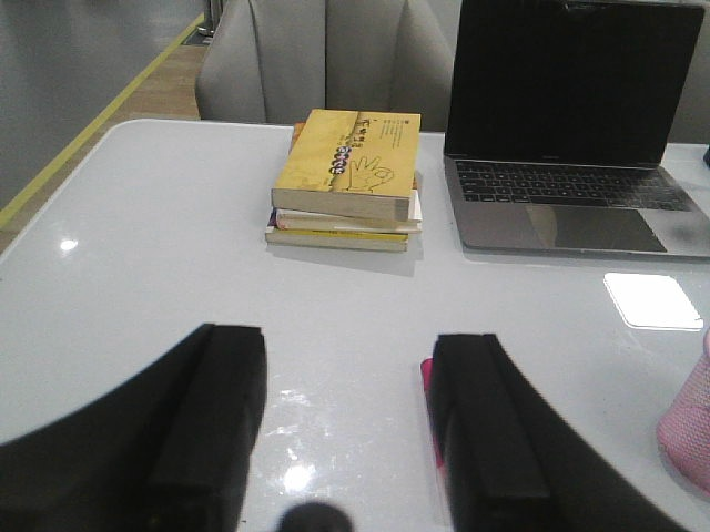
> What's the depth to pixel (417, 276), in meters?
0.556
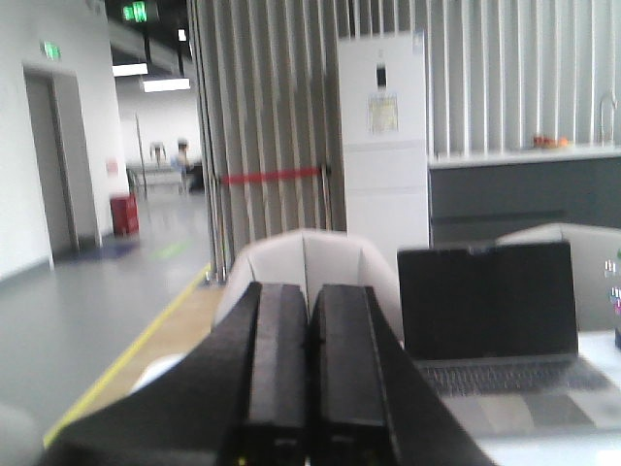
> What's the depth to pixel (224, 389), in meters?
0.076
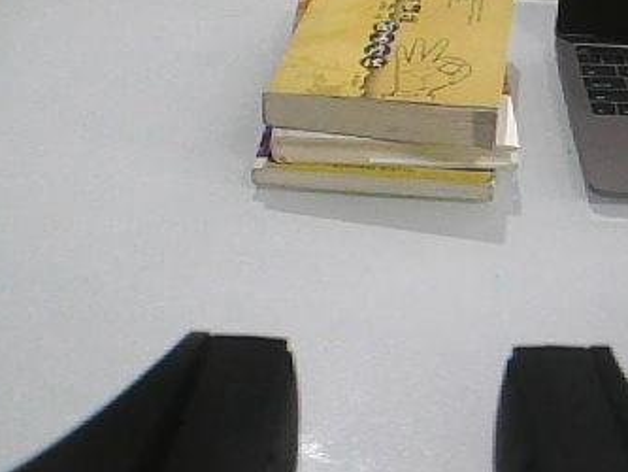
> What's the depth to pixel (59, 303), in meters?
0.518
